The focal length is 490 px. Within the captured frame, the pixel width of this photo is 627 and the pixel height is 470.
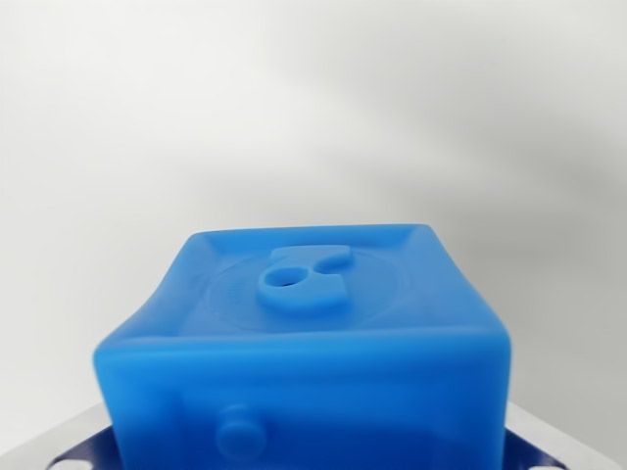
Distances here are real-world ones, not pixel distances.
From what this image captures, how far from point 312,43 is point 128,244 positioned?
139 mm

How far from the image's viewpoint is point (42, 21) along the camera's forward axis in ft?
0.763

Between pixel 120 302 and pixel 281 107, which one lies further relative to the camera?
pixel 120 302

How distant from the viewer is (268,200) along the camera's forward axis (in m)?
0.256

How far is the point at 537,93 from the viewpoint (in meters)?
0.241

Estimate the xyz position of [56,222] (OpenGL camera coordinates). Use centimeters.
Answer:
(-13.8, 0.7, -26.0)

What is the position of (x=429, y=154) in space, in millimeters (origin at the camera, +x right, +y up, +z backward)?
(55, 41, -250)

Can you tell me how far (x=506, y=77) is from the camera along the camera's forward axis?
239mm

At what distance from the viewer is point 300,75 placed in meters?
0.239

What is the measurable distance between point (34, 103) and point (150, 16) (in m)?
0.072

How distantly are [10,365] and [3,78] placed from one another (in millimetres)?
158

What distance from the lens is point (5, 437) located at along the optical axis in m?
0.298

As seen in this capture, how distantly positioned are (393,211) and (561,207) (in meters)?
0.086

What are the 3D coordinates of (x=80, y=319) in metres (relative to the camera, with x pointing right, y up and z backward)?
(-0.133, -0.046, -0.276)

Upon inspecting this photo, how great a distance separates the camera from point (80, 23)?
23.3 centimetres

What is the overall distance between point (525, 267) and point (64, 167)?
0.245 m

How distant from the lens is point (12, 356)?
11.13 inches

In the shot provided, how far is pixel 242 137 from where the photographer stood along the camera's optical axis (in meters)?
0.247

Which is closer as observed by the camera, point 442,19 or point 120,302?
point 442,19

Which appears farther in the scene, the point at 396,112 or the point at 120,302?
the point at 120,302

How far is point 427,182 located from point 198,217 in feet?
0.394
